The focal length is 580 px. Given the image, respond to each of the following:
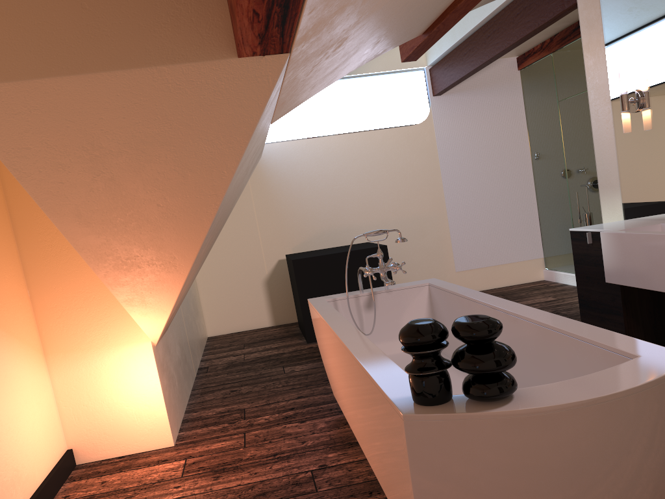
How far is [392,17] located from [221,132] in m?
0.94

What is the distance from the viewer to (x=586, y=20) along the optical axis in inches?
138

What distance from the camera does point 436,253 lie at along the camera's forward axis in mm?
6419

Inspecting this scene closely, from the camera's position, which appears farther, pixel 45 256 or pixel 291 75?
pixel 45 256

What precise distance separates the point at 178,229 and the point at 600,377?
1.44 metres

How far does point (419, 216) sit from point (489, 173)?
0.94m

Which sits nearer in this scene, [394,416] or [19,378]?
[394,416]

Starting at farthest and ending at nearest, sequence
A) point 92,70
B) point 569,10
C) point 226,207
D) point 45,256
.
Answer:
point 569,10, point 45,256, point 226,207, point 92,70

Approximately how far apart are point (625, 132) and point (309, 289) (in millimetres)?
2814

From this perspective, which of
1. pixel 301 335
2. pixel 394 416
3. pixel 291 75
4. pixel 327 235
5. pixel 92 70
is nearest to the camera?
pixel 92 70

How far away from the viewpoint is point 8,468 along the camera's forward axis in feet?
7.97

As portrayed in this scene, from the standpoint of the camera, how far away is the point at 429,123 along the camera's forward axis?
20.6 ft

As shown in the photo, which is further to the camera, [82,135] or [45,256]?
[45,256]

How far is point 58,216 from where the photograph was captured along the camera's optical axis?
1838 mm

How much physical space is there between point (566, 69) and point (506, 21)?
1.41 metres

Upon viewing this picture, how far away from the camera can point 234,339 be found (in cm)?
583

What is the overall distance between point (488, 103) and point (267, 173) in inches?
101

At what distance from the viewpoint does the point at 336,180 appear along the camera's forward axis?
6179mm

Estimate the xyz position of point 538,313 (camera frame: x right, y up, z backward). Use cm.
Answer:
(79, -16, -222)

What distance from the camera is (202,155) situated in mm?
1703

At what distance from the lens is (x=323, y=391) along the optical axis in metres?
3.76

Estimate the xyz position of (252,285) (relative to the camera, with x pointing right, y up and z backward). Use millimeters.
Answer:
(-857, -139, -6146)

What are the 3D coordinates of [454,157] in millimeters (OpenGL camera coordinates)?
(1352, 1269, -6356)
